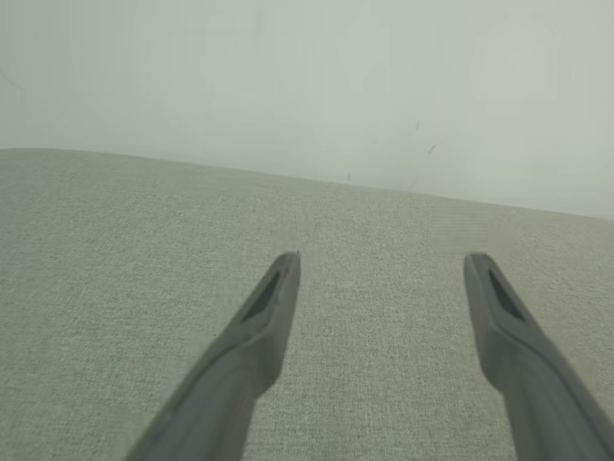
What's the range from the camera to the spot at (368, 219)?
Seen from the camera, the spot at (368, 219) lies at a depth of 14.6 inches.
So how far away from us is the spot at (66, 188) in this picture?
From where the picture was taken, the spot at (66, 188) is about 14.6 inches away.
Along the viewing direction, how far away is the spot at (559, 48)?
Relative to the camera, the spot at (559, 48) sits at a depth of 19.9 inches.
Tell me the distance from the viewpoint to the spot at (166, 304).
From where the picture was taken, the spot at (166, 304) is about 10.5 inches away.
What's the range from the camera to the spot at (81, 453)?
The range from the camera to the spot at (81, 453) is 7.7 inches.
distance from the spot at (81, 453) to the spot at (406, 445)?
The distance of the spot at (81, 453) from the spot at (406, 445) is about 5.9 inches.
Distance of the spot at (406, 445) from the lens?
The spot at (406, 445) appears at a camera distance of 8.0 inches.
